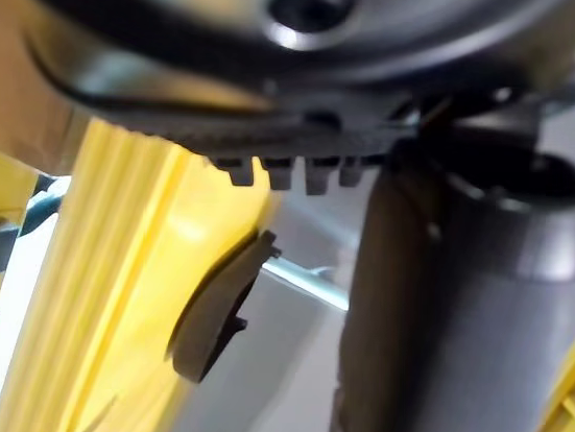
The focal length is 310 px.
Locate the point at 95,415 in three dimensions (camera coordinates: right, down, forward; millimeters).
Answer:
(-123, 128, 202)

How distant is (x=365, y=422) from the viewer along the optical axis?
64mm

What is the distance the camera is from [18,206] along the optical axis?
2.450ft

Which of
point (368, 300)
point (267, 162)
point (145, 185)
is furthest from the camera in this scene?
point (145, 185)

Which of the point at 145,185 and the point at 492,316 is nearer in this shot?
the point at 492,316

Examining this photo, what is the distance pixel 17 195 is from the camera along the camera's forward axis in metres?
0.731

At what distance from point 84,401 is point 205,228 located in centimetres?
12.4

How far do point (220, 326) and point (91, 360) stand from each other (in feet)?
0.508

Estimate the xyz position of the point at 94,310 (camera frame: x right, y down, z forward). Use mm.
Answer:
(-96, 47, 158)

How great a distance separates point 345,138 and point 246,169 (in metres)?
0.051

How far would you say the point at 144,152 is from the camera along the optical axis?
135 millimetres

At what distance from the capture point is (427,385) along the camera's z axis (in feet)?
0.170

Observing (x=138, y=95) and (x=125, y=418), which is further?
(x=125, y=418)

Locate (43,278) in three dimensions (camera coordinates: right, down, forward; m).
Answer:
(-0.123, 0.031, 0.161)

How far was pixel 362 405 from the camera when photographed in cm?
6.5

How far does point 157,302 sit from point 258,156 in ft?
0.562

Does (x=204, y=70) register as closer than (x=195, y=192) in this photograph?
Yes

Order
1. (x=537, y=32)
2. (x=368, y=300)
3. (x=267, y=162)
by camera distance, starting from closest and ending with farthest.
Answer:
1. (x=537, y=32)
2. (x=368, y=300)
3. (x=267, y=162)

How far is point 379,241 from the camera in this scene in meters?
0.062

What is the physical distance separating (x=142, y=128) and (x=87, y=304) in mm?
136

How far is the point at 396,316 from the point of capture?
0.057 metres

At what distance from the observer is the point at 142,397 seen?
1.003ft
